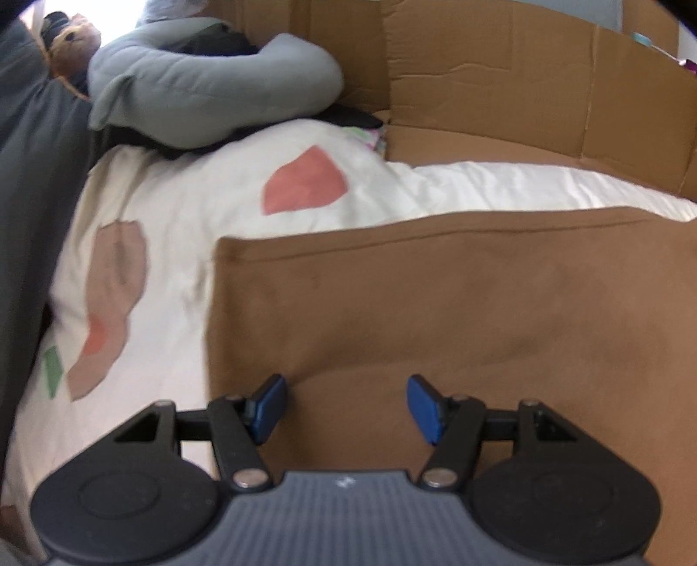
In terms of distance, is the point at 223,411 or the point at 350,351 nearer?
the point at 223,411

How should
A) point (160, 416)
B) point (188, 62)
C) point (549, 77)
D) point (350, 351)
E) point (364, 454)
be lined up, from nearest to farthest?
point (160, 416) → point (364, 454) → point (350, 351) → point (188, 62) → point (549, 77)

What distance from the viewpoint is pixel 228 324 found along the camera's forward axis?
170mm

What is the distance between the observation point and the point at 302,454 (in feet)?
0.443

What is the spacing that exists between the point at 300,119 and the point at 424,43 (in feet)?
0.740

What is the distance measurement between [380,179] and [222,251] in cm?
13.7

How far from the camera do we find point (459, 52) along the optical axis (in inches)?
12.21

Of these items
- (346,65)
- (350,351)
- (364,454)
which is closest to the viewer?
(364,454)

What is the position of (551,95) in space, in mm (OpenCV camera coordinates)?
(275, -273, 299)

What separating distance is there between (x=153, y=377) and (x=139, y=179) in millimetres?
196

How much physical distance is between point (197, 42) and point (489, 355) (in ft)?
1.319

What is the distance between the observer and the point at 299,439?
0.140 m

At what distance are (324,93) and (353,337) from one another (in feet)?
0.846

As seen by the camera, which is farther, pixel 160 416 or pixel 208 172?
pixel 208 172

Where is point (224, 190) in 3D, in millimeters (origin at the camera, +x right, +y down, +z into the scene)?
(-90, -81, 216)

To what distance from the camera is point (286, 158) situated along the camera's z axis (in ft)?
0.757

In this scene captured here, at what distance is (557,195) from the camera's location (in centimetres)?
23.8

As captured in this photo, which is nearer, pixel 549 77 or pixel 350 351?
pixel 350 351

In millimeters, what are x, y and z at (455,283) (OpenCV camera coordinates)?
(63, -9, 179)

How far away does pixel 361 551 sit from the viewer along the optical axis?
0.039 m

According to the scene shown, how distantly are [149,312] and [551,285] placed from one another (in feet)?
0.866

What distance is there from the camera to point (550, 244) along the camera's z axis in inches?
7.46

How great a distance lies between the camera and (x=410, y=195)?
0.812ft
